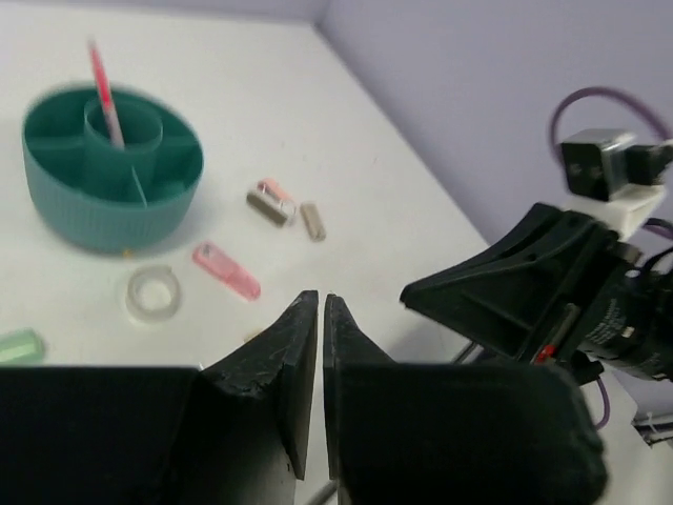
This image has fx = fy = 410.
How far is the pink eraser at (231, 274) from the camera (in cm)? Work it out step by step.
Physical span: about 8.6 cm
Edge pixels: (197, 246), (258, 296)
Span in the image = sqrt((258 - 197)^2 + (296 - 246)^2) = 79 px
Depth = focal length * physical span / span in the image = 410 * 8.6 / 79 = 44.6 cm
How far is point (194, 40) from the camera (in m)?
0.653
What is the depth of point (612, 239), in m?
0.240
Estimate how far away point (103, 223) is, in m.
0.352
